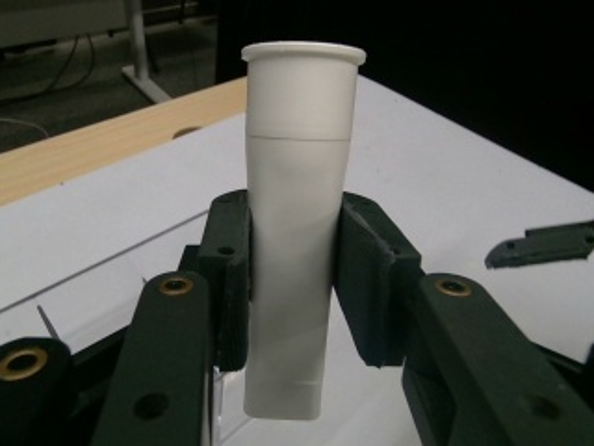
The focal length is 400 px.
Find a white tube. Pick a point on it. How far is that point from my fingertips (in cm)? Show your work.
Where the fingertips would meet: at (298, 249), depth ≈ 11.4 cm
White tube: at (297, 231), depth ≈ 9.4 cm
Forward = object depth - fingertip depth = 9.4 - 11.4 = -2.0 cm
Right of the fingertips ≈ -0.2 cm
Down from the fingertips ≈ -0.6 cm
Straight-line distance = √(forward² + right² + down²) = √((-2.0)² + (-0.2)² + (-0.6)²) = 2.1 cm
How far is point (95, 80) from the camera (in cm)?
165.8
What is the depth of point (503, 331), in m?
0.059
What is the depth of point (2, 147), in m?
1.309
